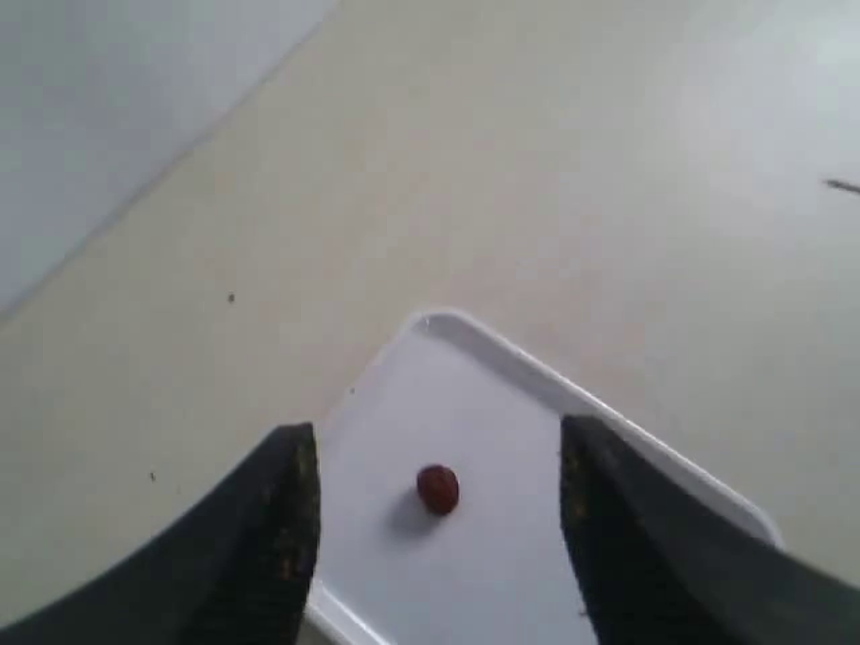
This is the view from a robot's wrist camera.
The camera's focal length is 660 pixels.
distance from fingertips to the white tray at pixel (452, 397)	295 mm
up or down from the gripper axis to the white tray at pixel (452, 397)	down
